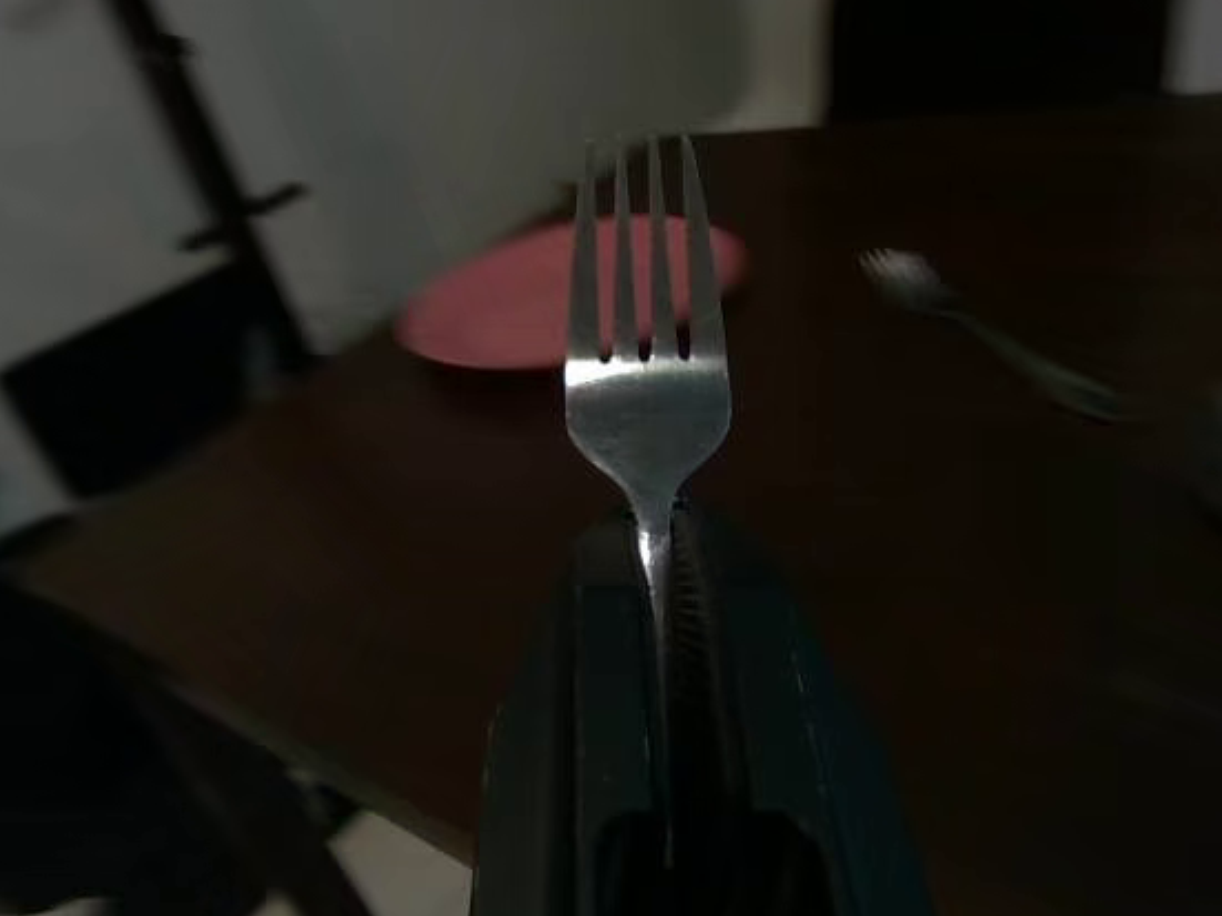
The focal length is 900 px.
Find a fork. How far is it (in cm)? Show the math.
Location: (646, 409)
Edges: (581, 454), (716, 446)
Span in the image = sqrt((716 - 581)**2 + (454 - 446)**2) = 135 px
Real span ~ 1.8 cm
Depth = focal length * real span / span in the image = 900 * 1.8 / 135 = 12.0 cm
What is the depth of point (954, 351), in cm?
40.2
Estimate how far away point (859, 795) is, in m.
0.066
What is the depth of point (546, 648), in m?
0.080
